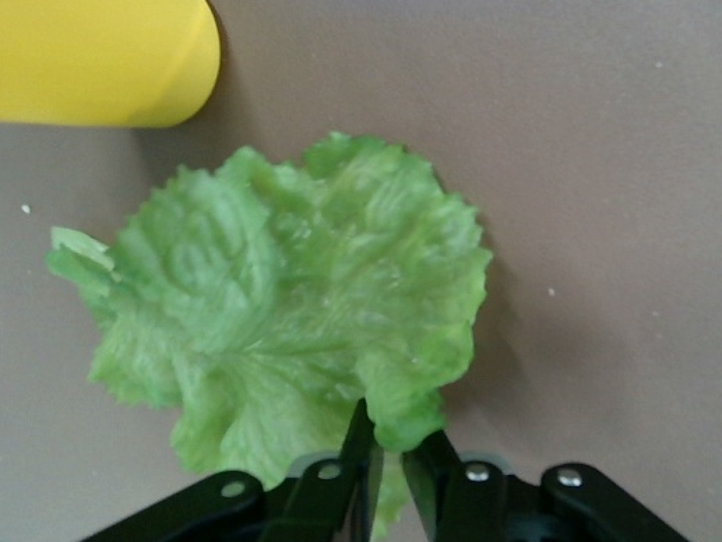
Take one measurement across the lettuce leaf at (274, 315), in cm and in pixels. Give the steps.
Physical size: about 12.0 cm
Edge pixels: (91, 378), (480, 246)
Size in the image = sqrt((480 - 91)^2 + (378 - 246)^2) = 411 px
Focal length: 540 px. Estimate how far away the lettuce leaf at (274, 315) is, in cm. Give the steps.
Depth = focal length * physical size / size in the image = 540 * 12.0 / 411 = 15.8 cm
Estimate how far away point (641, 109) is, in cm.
12.8
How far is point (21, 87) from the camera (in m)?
0.119
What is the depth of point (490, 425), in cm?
15.4
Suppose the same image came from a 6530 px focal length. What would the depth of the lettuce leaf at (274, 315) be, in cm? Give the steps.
Depth = focal length * physical size / size in the image = 6530 * 12.0 / 411 = 190.7 cm
